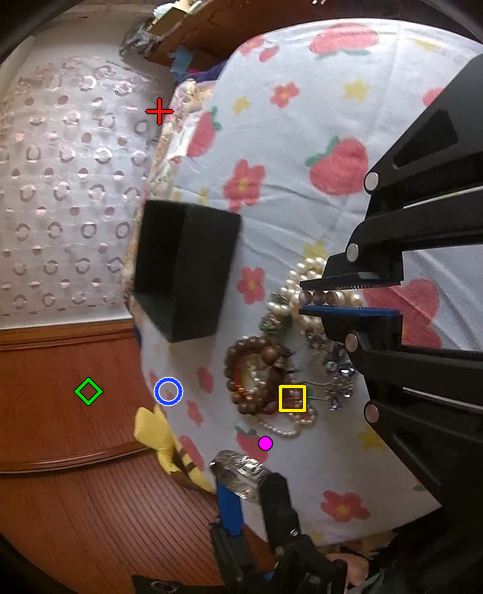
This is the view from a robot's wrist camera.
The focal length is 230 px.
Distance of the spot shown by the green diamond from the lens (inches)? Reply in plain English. From the lens, the spot shown by the green diamond is about 30.2 inches away.
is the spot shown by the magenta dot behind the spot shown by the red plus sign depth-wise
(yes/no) no
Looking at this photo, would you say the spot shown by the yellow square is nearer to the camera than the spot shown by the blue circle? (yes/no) yes
